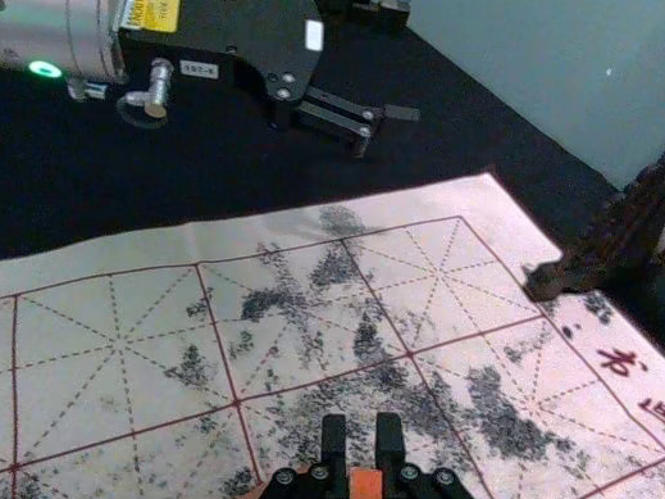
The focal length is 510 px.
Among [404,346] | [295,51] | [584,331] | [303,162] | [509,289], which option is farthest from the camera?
[303,162]

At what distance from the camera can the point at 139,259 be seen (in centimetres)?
30.7

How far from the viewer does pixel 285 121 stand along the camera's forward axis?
9.73 inches

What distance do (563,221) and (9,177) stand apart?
40.1 cm

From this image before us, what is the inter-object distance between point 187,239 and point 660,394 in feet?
0.965

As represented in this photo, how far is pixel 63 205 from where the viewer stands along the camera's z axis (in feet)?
1.099

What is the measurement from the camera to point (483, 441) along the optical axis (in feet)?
0.801

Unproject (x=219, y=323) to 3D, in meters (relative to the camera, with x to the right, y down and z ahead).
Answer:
(-0.062, 0.041, 0.279)

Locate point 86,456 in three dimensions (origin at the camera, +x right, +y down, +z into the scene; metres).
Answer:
(-0.109, 0.092, 0.221)

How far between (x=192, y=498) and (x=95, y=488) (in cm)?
4.2

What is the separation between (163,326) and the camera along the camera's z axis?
0.899ft

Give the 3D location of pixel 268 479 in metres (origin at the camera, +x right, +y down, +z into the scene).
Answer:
(-0.029, 0.103, 0.222)

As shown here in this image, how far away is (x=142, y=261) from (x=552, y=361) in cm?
25.0

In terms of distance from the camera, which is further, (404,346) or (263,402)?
(404,346)

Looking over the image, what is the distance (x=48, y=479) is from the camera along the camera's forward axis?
21.2 cm

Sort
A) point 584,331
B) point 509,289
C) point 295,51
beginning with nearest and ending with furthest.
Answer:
point 295,51 → point 584,331 → point 509,289

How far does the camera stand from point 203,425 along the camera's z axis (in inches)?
9.34

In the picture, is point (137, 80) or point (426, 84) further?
point (426, 84)

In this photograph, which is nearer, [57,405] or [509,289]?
[57,405]

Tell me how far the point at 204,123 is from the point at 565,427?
0.347 m

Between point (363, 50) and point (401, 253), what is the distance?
334mm

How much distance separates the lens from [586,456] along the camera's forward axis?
9.58 inches

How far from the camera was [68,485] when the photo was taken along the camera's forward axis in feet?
0.693
